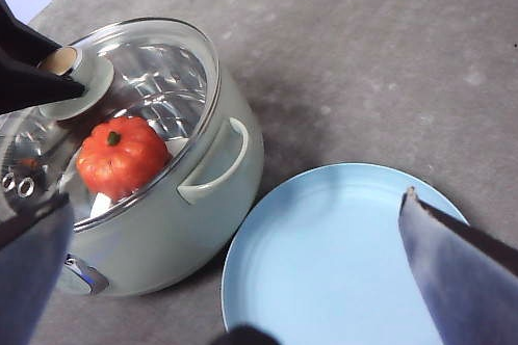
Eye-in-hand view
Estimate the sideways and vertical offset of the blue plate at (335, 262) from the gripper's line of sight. Right 8.1 centimetres and down 18.4 centimetres.
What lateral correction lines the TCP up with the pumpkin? Left 10.1 centimetres.
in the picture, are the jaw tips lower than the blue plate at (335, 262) No.
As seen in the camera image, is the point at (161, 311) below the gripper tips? Yes.
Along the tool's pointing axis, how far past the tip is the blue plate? About 20.4 centimetres.
